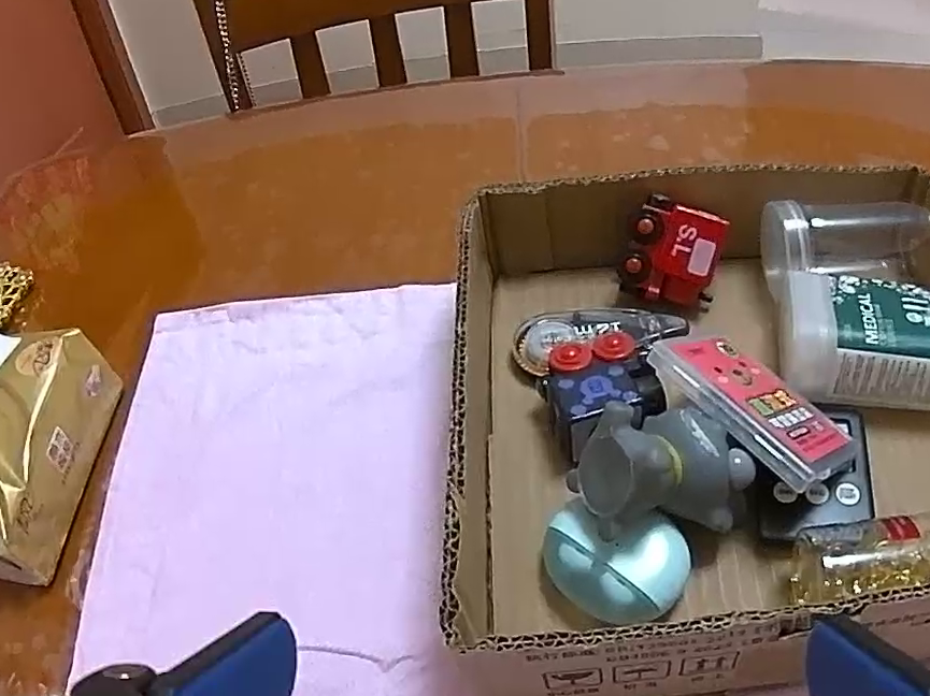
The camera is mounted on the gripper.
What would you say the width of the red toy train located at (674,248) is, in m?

My estimate is 0.045 m.

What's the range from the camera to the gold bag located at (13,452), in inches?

Estimated at 13.1 in.

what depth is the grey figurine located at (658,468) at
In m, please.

Its depth is about 0.283 m.

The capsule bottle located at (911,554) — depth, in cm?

27.0 cm.

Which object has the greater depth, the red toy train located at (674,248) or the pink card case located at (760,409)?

The farther one is the red toy train.

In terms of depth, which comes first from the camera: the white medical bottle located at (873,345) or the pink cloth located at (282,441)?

The white medical bottle is nearer.

